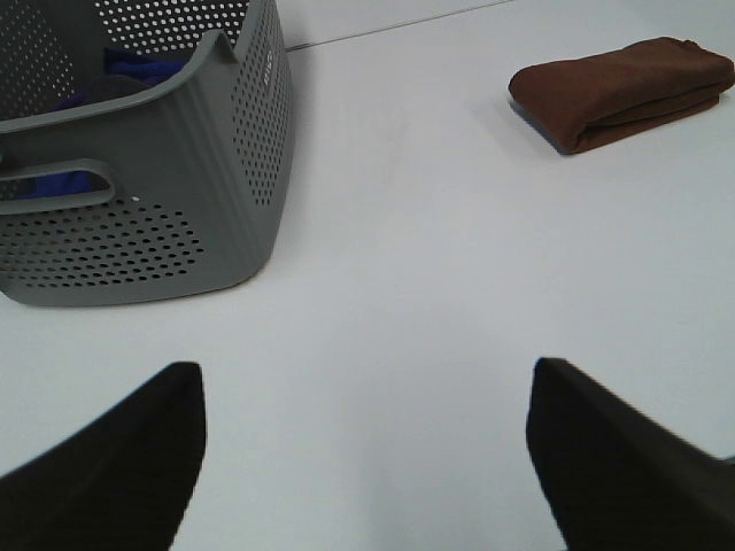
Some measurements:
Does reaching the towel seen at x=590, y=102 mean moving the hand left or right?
right
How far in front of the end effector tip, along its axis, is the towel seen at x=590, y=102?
approx. 39.4 cm
